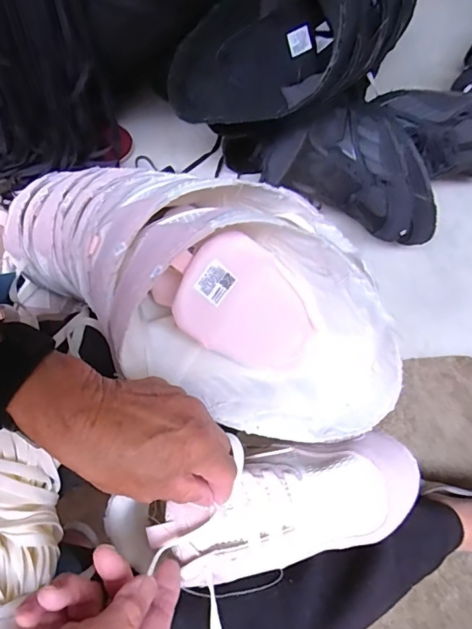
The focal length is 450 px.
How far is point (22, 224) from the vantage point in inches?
17.61

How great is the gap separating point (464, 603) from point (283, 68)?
78.8 centimetres

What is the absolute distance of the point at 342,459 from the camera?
32.1 centimetres

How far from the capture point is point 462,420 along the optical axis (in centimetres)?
73.3

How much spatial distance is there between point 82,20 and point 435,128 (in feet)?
1.617

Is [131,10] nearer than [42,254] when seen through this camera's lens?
No

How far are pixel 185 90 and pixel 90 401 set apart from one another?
0.516 metres

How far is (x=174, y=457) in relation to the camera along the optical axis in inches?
9.47

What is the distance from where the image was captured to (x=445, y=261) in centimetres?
79.9

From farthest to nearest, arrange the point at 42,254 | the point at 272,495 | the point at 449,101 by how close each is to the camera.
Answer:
the point at 449,101 → the point at 42,254 → the point at 272,495

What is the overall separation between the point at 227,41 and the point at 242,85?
0.173 feet

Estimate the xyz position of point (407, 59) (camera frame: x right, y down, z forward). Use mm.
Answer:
(296, -446, 881)

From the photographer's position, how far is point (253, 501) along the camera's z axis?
313 mm

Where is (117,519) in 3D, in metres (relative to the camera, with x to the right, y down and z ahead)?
(-0.094, 0.162, 0.335)

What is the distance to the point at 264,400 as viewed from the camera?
1.099 feet

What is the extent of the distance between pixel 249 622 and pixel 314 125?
0.609 metres

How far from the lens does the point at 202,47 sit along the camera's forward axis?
60.3cm

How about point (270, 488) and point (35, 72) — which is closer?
point (270, 488)

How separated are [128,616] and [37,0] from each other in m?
0.636

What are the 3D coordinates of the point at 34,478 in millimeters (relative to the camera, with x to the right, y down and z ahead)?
(-146, 119, 304)

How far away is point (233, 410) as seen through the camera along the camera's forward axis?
33.3 cm

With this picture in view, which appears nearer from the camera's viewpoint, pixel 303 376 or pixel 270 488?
pixel 270 488

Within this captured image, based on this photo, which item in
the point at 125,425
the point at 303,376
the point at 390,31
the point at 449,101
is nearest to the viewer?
the point at 125,425
